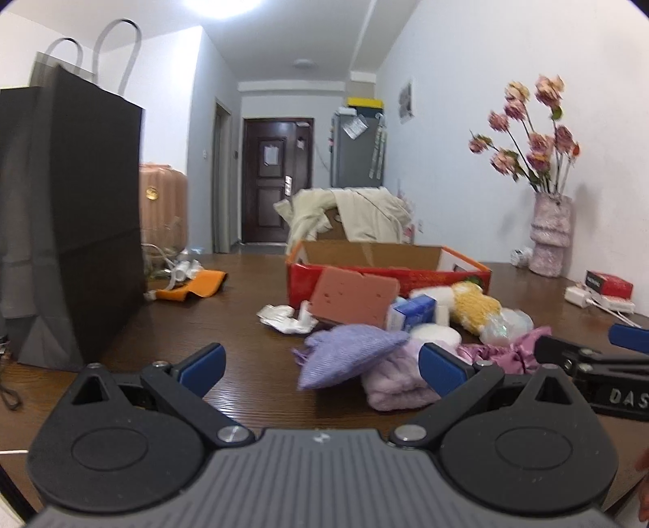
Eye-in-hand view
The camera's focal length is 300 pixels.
Say which is nearer to the lens: the point at [368, 427] or the point at [123, 346]. -> the point at [368, 427]
I want to know how far the point at [356, 215] is from the camera. -> 1.281 m
Between the point at [227, 25] and the point at [451, 108], which is further from where the shot was taken? -> the point at [227, 25]
Depth estimate for the point at [212, 397], please. -> 0.237 m
At what distance from the camera does the point at [84, 379] appear? -> 0.068 m
What is the distance between the point at [84, 379] and the point at [212, 397], measured point to point? -> 0.187 m
